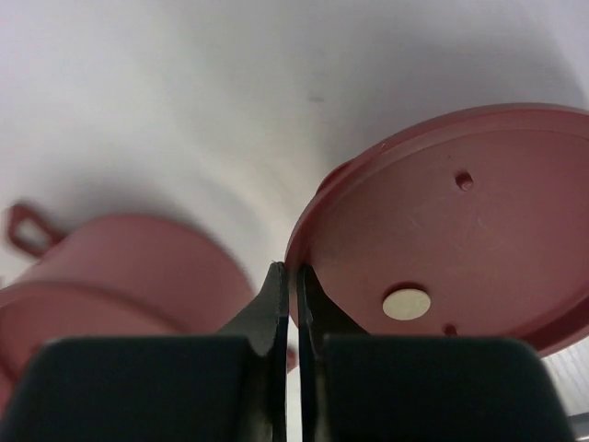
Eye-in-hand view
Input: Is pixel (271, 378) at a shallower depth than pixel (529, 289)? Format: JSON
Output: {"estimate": true}
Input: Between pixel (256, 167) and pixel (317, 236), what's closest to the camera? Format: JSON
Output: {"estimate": "pixel (317, 236)"}
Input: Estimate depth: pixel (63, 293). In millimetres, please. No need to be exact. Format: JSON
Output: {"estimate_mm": 172}
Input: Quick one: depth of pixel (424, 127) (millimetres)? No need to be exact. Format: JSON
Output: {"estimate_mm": 113}
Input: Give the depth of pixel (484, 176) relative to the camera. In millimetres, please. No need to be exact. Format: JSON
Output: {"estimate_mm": 122}
